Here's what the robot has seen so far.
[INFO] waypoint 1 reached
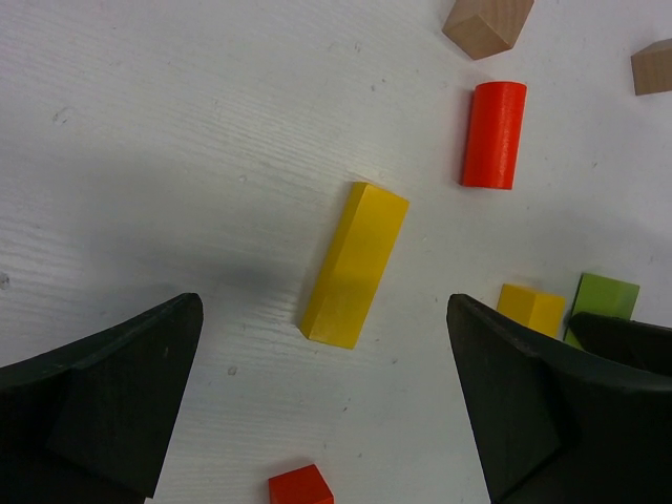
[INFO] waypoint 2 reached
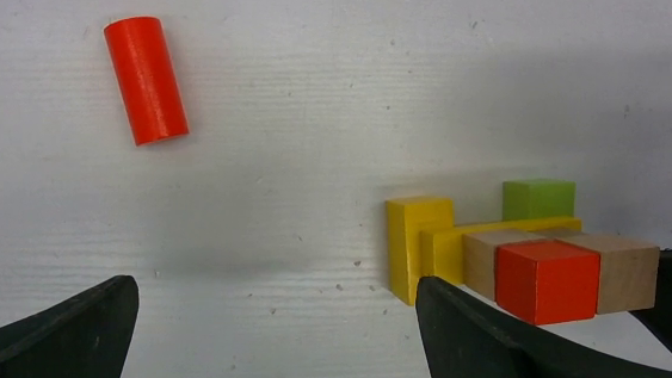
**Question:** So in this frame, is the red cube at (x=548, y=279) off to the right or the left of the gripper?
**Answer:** right

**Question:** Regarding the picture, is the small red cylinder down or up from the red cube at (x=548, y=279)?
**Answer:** up

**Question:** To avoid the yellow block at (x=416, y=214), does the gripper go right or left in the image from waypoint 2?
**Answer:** left

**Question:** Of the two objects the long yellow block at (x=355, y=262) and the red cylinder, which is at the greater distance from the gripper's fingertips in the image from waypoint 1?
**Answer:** red cylinder

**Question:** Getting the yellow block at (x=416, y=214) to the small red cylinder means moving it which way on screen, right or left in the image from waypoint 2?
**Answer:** left

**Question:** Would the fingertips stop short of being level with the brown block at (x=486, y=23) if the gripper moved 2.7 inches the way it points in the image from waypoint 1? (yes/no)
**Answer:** yes

